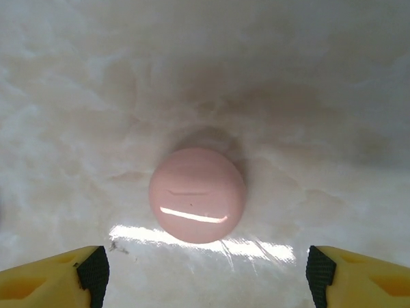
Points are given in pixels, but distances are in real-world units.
Q1. Distance from the spot at (385, 177) to the spot at (306, 176)?
A1. roughly 3.6cm

Q2. Estimate the distance from the camera to the pink case near (198, 194).
A2. roughly 12.7cm

Q3. What depth does the camera see the spot at (371, 93) at?
A3. roughly 12.2cm

Q4. I wonder if the spot at (352, 147) is further away from the camera than the spot at (260, 306).
A4. no

Q5. I need to know if the spot at (271, 18) is closer than 30cm to the camera.
A5. yes

Q6. What's the as-the-crow-flies distance from the pink case near (198, 194) to the spot at (260, 306)?
A6. roughly 8.2cm

Q7. Looking at this photo, what's the depth of the spot at (306, 176)?
A7. roughly 13.4cm

